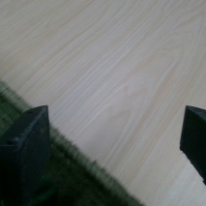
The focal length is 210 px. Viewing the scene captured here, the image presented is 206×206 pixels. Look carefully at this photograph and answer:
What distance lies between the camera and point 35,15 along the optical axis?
1.123 ft

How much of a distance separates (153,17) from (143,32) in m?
0.040

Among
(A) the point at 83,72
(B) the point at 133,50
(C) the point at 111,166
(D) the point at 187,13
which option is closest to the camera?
(C) the point at 111,166

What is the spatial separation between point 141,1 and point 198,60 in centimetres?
14.9

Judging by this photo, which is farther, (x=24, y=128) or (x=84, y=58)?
(x=84, y=58)

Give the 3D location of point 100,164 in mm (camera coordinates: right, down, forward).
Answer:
(-2, 68, 229)

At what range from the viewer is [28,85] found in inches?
10.79

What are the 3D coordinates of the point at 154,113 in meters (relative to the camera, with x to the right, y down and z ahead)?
(0.063, 0.013, 0.262)

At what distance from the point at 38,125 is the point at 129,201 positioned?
6.0 cm

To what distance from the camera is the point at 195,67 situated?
11.88 inches

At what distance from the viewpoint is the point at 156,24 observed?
342 millimetres

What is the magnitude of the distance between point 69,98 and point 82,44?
9.5 centimetres

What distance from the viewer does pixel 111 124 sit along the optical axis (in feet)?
0.830

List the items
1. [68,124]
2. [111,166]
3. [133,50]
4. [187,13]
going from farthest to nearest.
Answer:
[187,13] > [133,50] > [68,124] > [111,166]

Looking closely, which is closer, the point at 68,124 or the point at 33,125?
the point at 33,125

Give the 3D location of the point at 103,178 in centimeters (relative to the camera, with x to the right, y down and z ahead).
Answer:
(0.0, 4.0, 11.0)

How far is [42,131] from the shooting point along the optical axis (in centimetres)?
8.7

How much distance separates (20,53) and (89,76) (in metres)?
0.108

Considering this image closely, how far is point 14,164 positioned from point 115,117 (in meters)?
0.196

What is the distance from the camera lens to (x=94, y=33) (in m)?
0.326

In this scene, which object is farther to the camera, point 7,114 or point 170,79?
point 170,79

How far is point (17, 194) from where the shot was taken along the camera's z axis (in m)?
0.069

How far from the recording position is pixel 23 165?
0.069m
